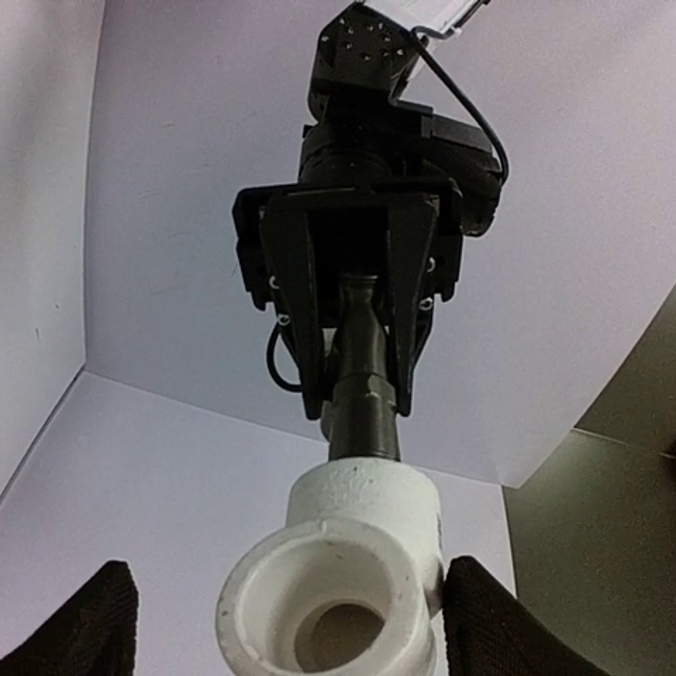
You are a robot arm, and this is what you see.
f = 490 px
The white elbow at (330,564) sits 1.4 centimetres from the gripper's fingertips.
